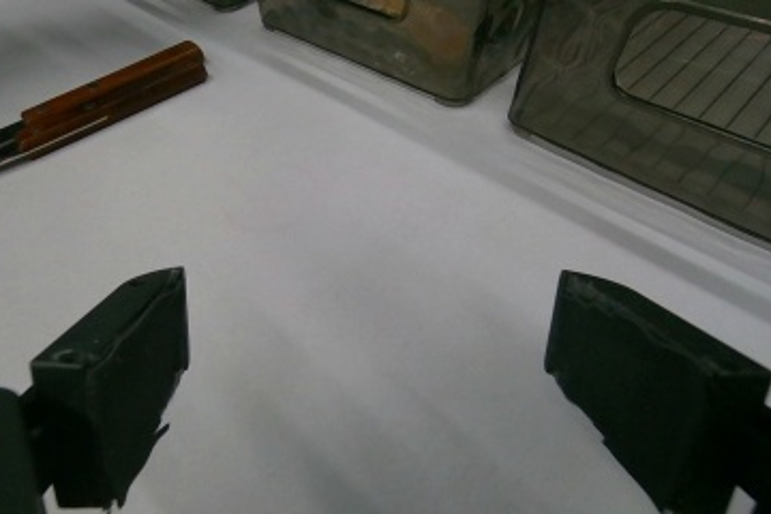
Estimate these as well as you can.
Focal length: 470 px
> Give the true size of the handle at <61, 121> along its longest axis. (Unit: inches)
around 4 in
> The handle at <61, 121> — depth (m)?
0.22 m from the camera.
